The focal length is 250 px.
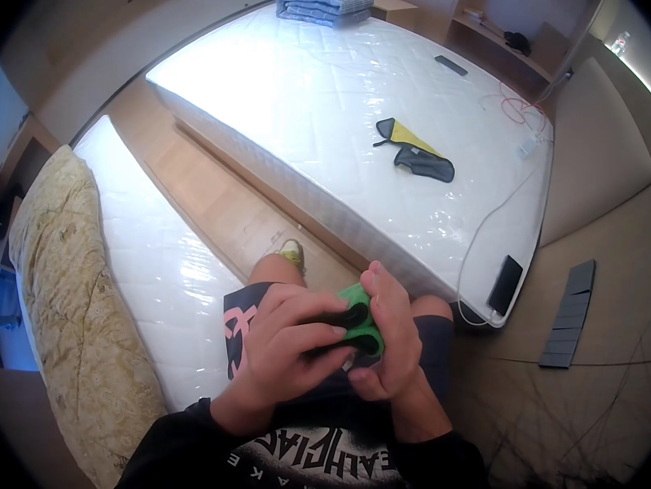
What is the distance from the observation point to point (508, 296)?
0.568 metres

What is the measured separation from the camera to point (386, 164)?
67.4cm

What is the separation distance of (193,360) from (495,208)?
954 millimetres

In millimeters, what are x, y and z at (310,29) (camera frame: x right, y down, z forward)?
(-96, -1197, 1013)

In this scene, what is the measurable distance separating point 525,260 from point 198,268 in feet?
3.170

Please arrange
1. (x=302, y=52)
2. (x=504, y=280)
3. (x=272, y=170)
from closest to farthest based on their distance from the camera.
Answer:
(x=504, y=280)
(x=272, y=170)
(x=302, y=52)

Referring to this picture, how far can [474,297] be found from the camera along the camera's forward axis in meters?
0.564

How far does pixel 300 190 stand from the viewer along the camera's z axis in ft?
2.496

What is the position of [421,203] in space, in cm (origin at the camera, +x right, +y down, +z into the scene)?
(26.4, -11.1, 64.9)

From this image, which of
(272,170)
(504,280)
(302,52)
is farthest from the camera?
(302,52)

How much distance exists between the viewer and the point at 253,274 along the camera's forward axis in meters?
0.554

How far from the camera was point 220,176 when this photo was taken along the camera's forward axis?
1.283m

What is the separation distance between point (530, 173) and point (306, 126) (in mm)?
860

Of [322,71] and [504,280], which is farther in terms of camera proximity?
[322,71]

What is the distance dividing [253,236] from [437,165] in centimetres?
86.5

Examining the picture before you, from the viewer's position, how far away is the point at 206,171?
1302mm

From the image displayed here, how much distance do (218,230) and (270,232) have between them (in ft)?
0.913

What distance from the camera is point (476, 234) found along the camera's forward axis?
615 mm

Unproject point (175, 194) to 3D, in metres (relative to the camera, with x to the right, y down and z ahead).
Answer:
(-0.877, -0.285, 1.251)

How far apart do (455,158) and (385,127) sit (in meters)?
0.245

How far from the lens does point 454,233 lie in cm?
61.7
